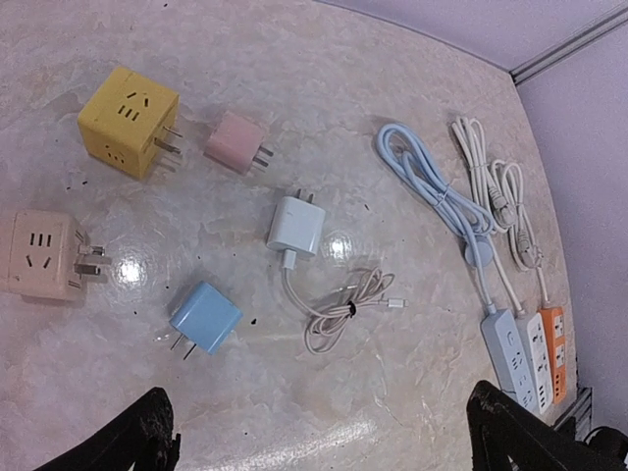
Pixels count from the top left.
Picture this frame reflected across its horizontal center line. On which side of the pink adapter @ (234, 144), left or right, does the beige cube adapter @ (44, 249) land? Format: JSON
Answer:
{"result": "left"}
If you traced a finger across the picture starting from its left side, would it hit the yellow cube adapter @ (128, 118) after the pink adapter @ (234, 144)? Format: JSON
Answer:
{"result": "no"}
Suppose a robot drags the beige cube adapter @ (44, 249) a little to the left. Relative to the image, is that away from the centre or toward the centre? Format: JSON
Answer:
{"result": "away from the centre"}
If a horizontal line swept down the image from its top edge, which would it touch first, the pink adapter @ (234, 144) or the beige cube adapter @ (44, 249)? Format: JSON
Answer:
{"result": "the pink adapter"}
